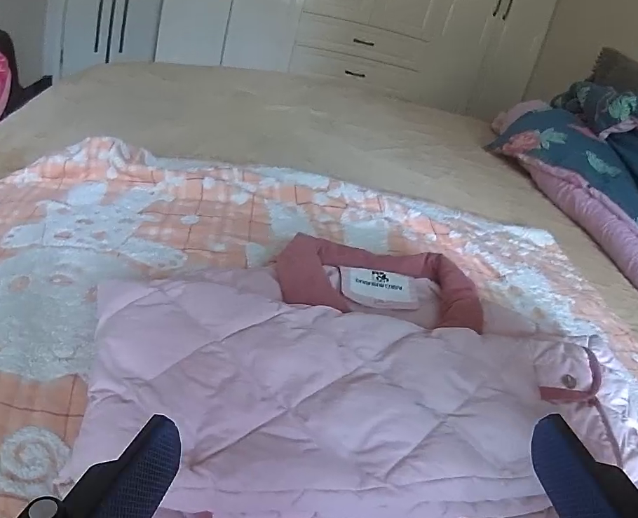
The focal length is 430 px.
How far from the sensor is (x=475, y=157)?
47.38 inches

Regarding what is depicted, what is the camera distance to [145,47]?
258.3 cm

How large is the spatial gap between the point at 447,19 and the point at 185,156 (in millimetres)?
2284

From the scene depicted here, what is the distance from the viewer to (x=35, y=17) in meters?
2.16

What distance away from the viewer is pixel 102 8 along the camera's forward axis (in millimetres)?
2384

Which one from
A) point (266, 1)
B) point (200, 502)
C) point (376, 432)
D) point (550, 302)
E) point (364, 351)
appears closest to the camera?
point (200, 502)

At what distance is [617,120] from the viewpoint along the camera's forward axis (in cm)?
104.9

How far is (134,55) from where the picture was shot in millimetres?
2611

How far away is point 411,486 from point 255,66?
8.287 feet

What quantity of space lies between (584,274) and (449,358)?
0.58 metres

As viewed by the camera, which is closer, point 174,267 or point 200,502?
point 200,502

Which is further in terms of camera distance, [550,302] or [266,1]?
[266,1]

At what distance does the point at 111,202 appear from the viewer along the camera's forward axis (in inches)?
21.59

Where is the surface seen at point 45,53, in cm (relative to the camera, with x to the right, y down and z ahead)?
(-203.7, -156.7, 247.0)

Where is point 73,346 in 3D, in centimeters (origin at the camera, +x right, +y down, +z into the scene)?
(-22.6, 7.4, 34.3)

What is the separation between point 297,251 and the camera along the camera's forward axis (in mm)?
471

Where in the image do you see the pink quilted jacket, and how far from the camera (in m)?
[326,404], 0.274 m

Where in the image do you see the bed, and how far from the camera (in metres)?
[284, 116], 1.063 metres

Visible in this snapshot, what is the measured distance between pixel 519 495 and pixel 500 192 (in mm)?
853
